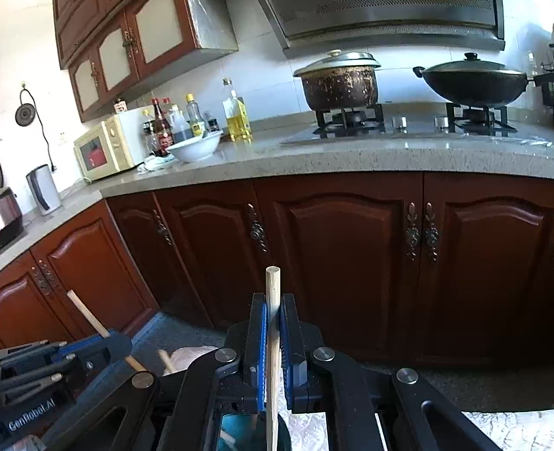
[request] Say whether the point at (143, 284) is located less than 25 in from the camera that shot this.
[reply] No.
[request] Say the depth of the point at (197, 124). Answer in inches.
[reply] ~42.4 in.
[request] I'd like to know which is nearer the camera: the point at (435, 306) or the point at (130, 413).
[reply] The point at (130, 413).
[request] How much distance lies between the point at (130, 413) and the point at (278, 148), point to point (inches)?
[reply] ~25.3 in.
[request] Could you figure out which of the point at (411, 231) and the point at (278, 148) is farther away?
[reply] The point at (278, 148).
